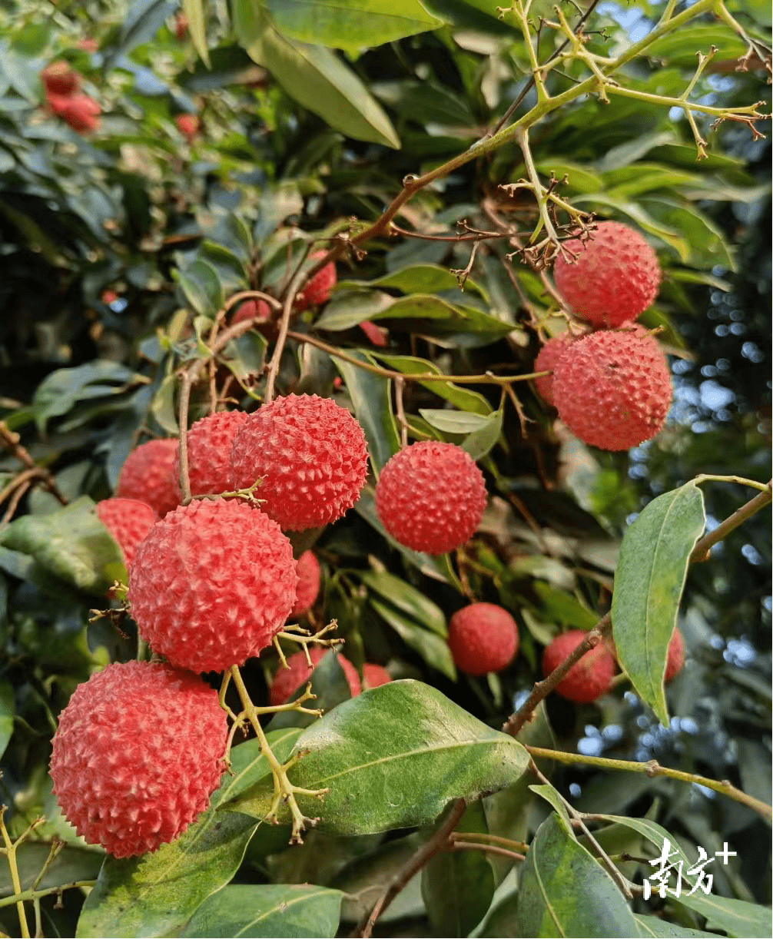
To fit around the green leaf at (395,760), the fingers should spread 2.8 cm.
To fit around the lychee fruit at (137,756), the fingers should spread 3.4 cm.
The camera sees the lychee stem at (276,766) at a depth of 23.5 cm.
